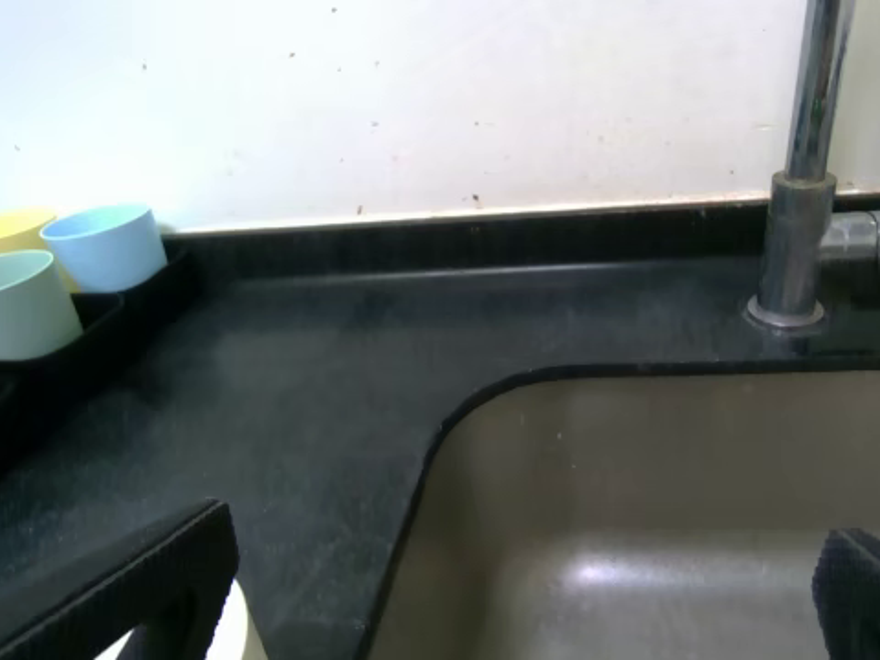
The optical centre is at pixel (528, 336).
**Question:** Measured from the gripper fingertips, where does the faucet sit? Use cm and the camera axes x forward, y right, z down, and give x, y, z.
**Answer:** (25.8, 16.8, -8.9)

